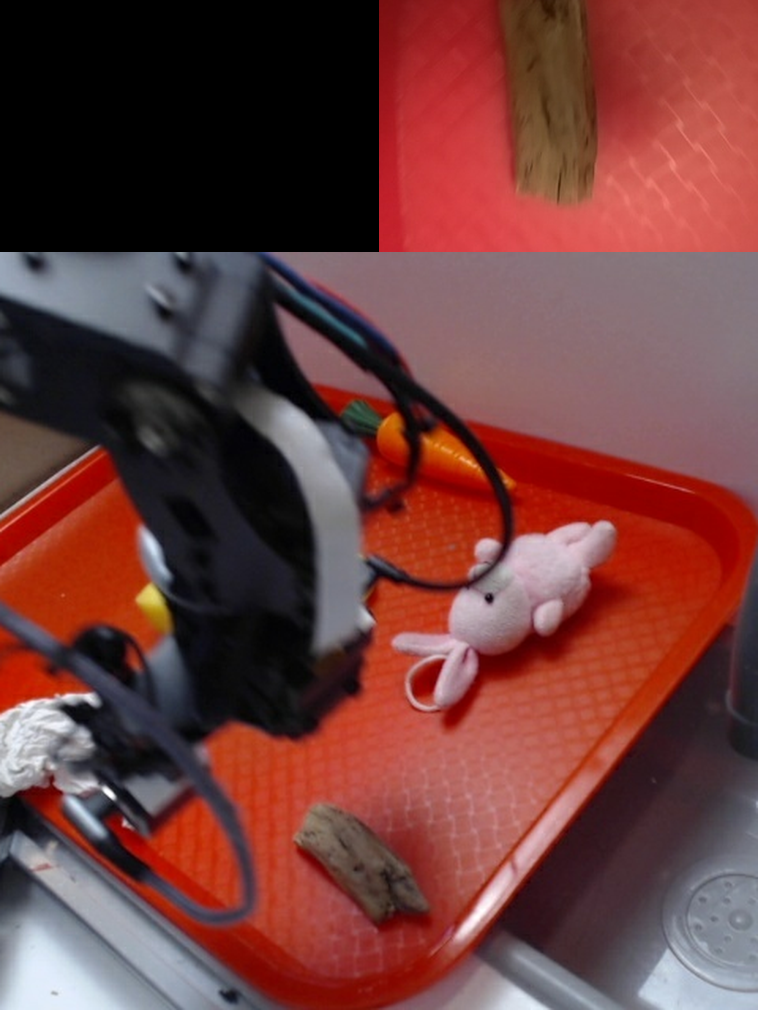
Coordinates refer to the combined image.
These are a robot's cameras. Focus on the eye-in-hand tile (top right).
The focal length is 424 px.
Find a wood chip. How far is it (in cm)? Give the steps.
Location: (549, 78)
Endpoints: (506, 75), (590, 67)
Span in the image = √((590 − 506)² + (75 − 67)²) = 84 px
Physical span ≈ 2.3 cm
Depth = focal length × physical span / span in the image = 424 × 2.3 / 84 = 11.6 cm
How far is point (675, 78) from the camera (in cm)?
12.1
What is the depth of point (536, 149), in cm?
11.9
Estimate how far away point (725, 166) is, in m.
0.129
